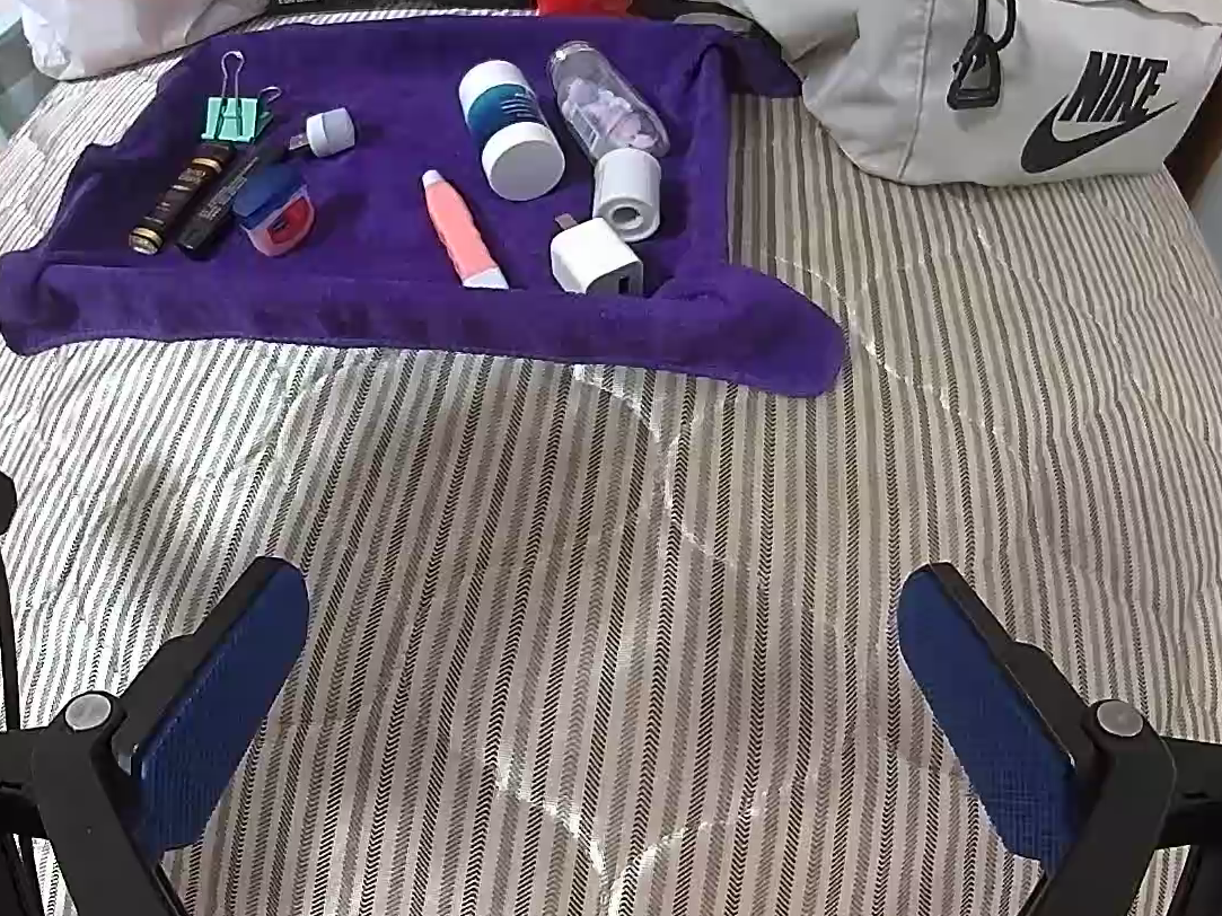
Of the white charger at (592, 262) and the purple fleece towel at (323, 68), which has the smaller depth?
the white charger

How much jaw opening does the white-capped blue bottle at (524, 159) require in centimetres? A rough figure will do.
3 cm

